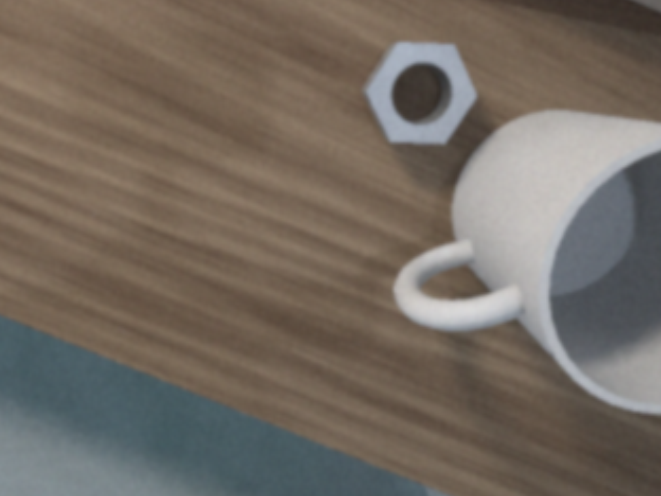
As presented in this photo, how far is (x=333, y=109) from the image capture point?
29.5cm

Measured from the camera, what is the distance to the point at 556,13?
29.0cm

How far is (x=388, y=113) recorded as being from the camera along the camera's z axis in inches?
10.89

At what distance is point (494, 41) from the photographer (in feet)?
0.958

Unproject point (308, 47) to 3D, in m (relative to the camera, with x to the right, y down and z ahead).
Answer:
(-0.010, -0.084, 0.288)

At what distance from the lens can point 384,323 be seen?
0.321 meters

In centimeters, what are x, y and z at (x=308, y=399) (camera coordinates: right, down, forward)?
(-1.1, 7.3, 32.8)

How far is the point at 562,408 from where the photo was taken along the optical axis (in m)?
0.337

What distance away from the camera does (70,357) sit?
0.600 metres

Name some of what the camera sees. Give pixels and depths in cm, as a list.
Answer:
- mug [640,255]: 30.3 cm
- nut [450,92]: 28.0 cm

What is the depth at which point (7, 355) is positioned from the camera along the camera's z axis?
557 mm
